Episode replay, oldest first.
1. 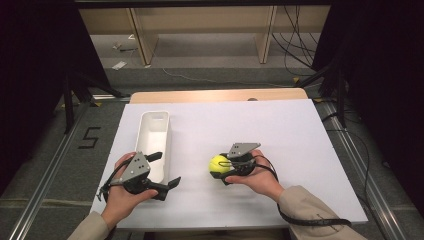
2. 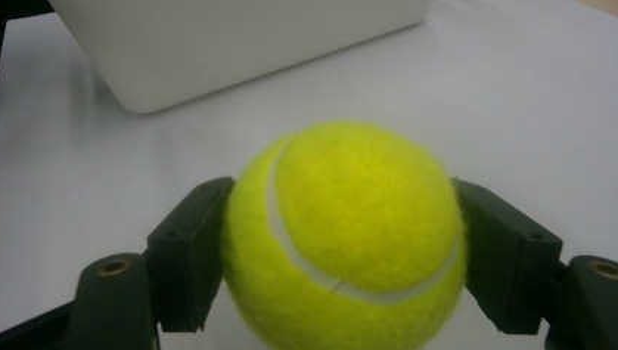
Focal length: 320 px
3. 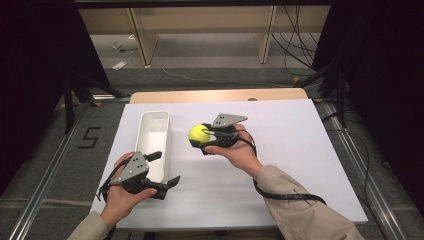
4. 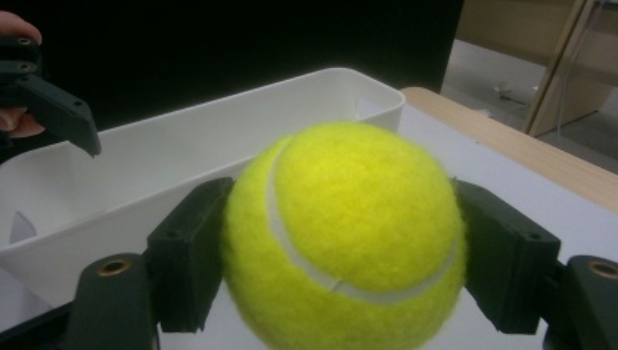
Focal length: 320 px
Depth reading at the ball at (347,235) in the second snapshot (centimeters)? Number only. 6.8
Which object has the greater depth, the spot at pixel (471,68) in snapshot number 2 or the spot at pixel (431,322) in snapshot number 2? spot at pixel (471,68) in snapshot number 2
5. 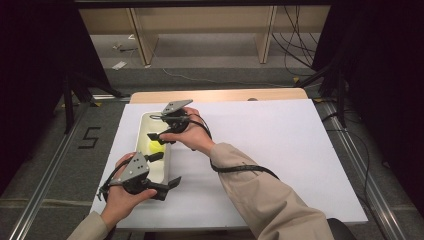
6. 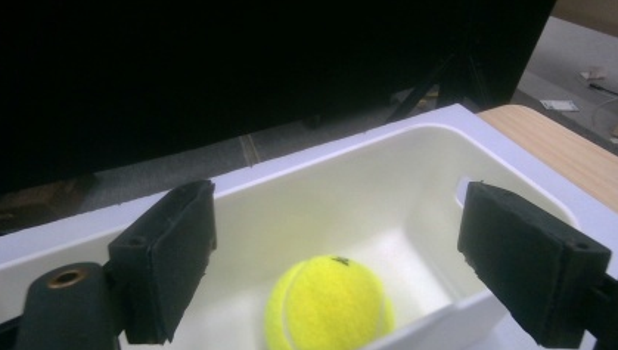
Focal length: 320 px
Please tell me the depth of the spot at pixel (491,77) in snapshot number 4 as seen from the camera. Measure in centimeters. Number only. 216.9
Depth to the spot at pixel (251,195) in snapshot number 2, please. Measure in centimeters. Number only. 8.1
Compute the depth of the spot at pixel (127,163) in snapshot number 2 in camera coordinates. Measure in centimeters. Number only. 19.7
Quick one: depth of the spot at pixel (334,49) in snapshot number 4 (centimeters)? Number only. 111.4
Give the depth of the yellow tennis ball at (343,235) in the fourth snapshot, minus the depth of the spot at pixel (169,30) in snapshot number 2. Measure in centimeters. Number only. -12.0
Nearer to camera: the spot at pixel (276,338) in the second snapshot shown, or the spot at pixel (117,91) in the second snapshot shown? spot at pixel (276,338) in the second snapshot shown
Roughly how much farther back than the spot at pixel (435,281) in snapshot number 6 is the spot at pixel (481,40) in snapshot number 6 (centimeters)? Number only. 94.7
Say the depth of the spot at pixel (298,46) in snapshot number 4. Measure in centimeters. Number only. 105.8
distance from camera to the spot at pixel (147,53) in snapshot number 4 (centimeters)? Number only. 87.4
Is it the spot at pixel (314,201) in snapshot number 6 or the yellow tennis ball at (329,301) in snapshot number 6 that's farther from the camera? spot at pixel (314,201) in snapshot number 6
